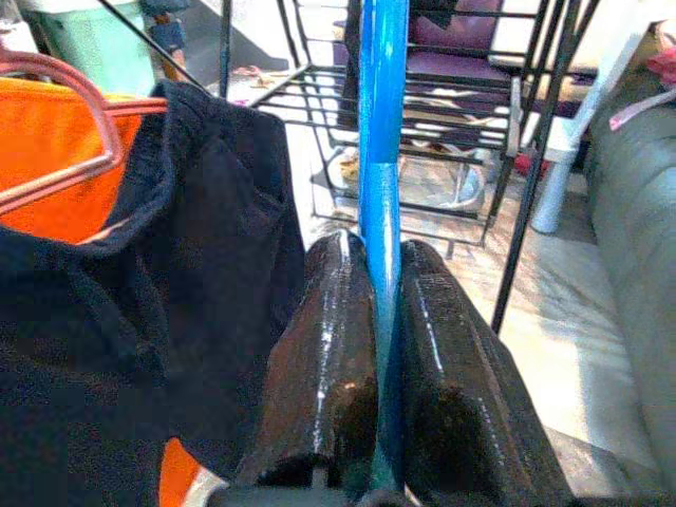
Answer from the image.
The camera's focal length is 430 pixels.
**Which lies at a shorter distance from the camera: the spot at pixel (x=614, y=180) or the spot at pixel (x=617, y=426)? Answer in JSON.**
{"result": "spot at pixel (x=617, y=426)"}

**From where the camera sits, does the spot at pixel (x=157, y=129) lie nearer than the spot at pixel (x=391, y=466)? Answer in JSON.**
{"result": false}

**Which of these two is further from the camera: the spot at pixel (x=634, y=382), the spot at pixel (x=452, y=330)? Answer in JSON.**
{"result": "spot at pixel (x=634, y=382)"}

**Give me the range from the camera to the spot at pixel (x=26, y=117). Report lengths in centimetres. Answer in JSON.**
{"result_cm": 25.1}

